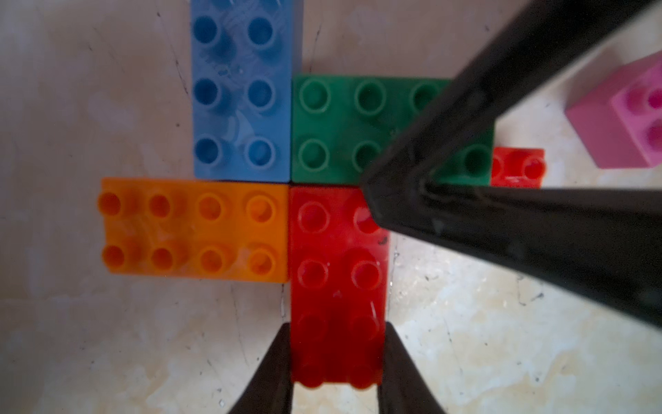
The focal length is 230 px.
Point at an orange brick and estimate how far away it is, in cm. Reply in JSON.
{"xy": [198, 229], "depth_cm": 7.3}
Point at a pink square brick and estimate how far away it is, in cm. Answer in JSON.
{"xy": [605, 132], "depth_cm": 9.6}
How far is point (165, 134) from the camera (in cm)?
11.1
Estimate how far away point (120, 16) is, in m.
0.106
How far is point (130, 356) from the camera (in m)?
0.125
